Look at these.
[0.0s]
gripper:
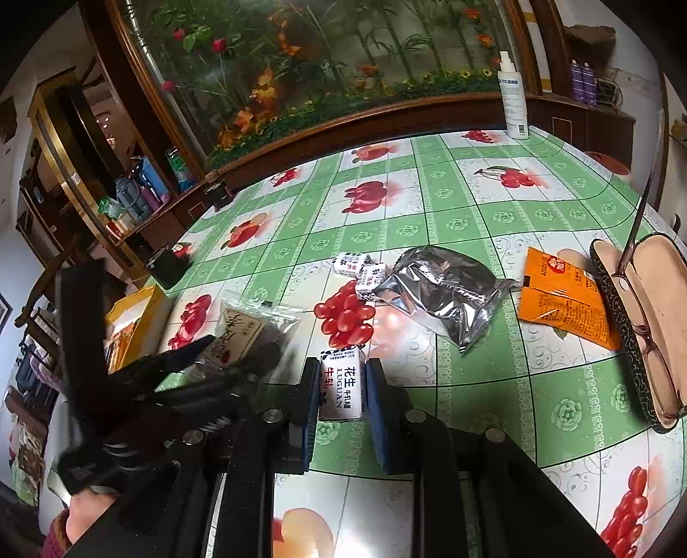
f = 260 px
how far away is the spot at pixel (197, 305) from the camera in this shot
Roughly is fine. About 12 inches
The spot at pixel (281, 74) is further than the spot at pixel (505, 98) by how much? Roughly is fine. About 22 inches
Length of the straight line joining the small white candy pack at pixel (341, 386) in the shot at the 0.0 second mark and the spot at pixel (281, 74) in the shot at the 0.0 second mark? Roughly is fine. About 52 inches
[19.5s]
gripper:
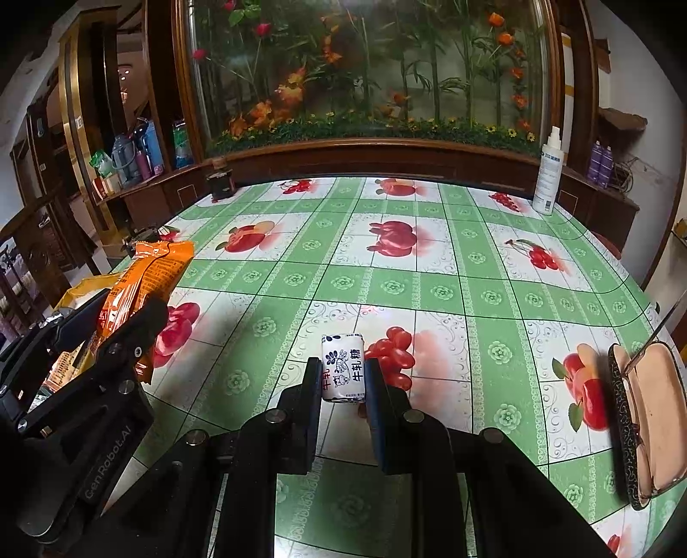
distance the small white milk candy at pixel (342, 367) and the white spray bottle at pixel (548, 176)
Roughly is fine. About 20 inches
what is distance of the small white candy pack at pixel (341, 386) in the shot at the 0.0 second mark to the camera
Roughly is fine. About 4 inches
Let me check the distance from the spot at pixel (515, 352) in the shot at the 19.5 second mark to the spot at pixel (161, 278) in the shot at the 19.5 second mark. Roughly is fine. About 10 inches
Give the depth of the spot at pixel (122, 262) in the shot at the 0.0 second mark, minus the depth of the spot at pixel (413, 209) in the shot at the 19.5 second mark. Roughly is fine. 53 inches
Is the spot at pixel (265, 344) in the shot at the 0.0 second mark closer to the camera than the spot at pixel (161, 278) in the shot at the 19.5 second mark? Nope
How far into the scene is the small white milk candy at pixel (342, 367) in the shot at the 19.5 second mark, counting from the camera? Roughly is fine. About 5 inches
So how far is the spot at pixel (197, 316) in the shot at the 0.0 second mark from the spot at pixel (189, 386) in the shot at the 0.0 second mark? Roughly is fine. About 8 inches
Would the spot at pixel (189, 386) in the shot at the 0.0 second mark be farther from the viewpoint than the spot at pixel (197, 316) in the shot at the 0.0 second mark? Nope
